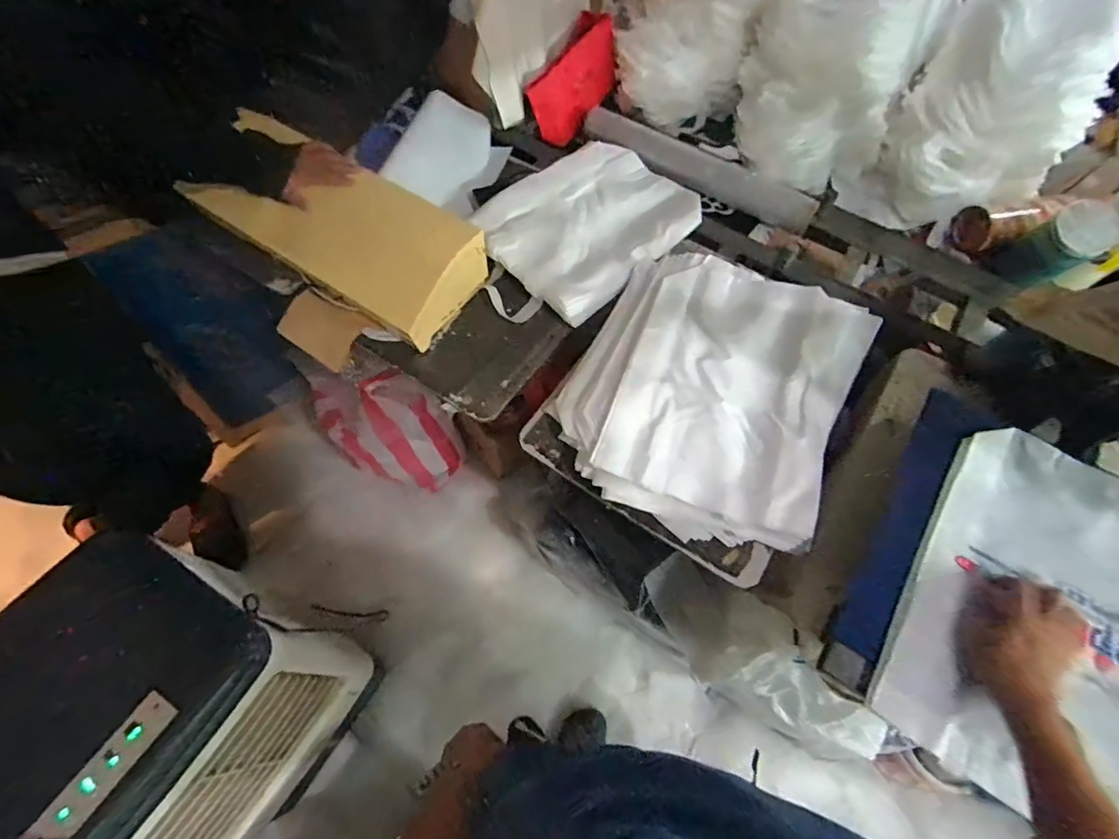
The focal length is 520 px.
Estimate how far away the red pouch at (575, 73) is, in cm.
107.9
